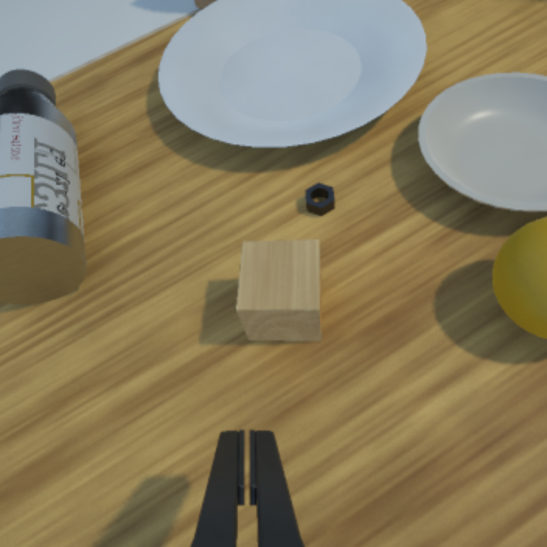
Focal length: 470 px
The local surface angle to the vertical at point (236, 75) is 90 deg.
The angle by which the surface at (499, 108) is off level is 37 deg.
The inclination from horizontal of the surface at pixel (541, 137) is 1 deg.
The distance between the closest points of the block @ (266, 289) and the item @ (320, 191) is 3.1 centimeters.
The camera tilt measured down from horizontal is 60 deg.
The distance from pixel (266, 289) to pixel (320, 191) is 7.1 centimeters.
